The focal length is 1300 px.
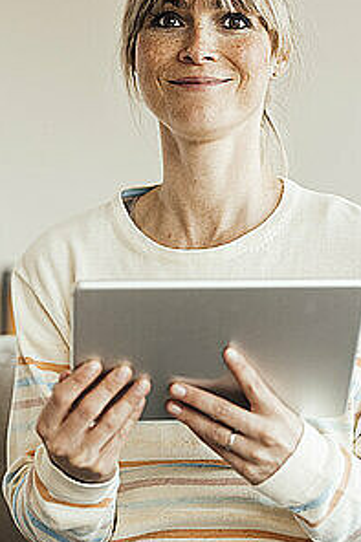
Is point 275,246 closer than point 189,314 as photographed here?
No

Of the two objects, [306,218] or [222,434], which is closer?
[222,434]

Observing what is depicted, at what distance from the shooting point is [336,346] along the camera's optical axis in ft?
3.71

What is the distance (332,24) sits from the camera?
3576mm

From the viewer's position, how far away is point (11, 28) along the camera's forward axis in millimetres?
4028

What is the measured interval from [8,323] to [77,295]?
263 cm

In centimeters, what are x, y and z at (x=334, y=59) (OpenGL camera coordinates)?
(42, 58, -358)

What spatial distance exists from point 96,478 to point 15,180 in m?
2.85

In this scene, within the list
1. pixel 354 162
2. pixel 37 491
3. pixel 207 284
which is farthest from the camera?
pixel 354 162

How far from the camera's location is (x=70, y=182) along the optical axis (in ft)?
13.0

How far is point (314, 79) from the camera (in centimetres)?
358

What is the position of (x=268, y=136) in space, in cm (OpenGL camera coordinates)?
(11, 17, -163)

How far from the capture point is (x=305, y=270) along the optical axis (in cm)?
139

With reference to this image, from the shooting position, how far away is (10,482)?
4.58 ft

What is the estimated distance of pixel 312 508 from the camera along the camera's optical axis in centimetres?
118

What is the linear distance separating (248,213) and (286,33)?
0.67 ft

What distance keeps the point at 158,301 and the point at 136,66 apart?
1.54 ft

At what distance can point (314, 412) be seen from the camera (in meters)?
1.18

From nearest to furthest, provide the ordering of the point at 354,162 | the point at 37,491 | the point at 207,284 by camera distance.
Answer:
1. the point at 207,284
2. the point at 37,491
3. the point at 354,162

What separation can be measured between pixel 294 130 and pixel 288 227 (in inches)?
86.4

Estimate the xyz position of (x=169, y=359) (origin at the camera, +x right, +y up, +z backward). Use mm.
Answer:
(-10, -78, -1133)

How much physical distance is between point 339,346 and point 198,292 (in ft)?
0.47

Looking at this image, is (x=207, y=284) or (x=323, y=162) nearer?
(x=207, y=284)
